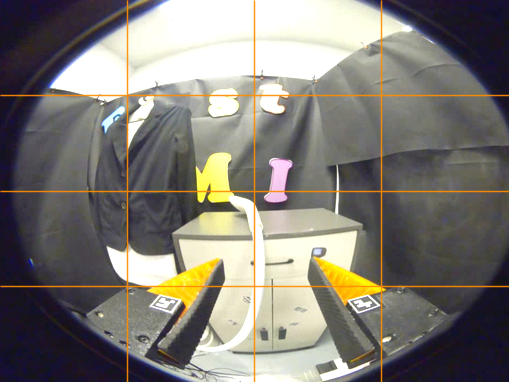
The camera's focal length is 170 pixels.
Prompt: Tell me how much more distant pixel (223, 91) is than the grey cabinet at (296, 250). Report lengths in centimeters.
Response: 52 centimeters

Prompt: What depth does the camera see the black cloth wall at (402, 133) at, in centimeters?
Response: 43 centimeters

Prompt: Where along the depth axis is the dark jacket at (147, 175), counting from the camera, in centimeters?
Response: 49 centimeters

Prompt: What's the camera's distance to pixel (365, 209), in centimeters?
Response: 74 centimeters

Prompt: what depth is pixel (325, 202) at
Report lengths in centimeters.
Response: 98 centimeters

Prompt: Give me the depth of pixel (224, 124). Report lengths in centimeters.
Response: 94 centimeters

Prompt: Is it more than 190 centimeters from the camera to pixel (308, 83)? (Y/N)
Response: N

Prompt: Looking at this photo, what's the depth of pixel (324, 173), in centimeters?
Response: 97 centimeters

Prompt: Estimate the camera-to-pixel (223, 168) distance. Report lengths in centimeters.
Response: 91 centimeters

